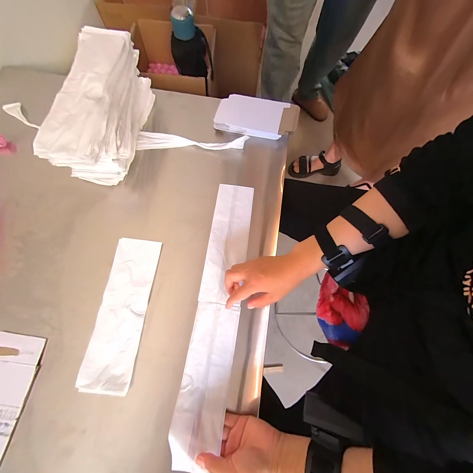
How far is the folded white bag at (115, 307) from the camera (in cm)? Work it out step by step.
Edge pixels: (139, 239), (100, 394)
Physical size: about 28.5 cm
Size in the image = sqrt((139 - 100)^2 + (394 - 239)^2) = 160 px
Focal length: about 210 px
Depth = focal length * physical size / size in the image = 210 * 28.5 / 160 = 37.4 cm
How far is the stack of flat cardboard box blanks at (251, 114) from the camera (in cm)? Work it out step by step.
Edge pixels: (216, 110), (297, 124)
Physical size: about 20.0 cm
Size in the image = sqrt((297 - 216)^2 + (124 - 110)^2) = 82 px
Depth = focal length * physical size / size in the image = 210 * 20.0 / 82 = 51.2 cm
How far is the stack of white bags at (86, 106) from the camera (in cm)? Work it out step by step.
Edge pixels: (130, 37), (72, 175)
Physical size: about 30.7 cm
Size in the image = sqrt((130 - 72)^2 + (175 - 37)^2) = 150 px
Depth = focal length * physical size / size in the image = 210 * 30.7 / 150 = 43.0 cm
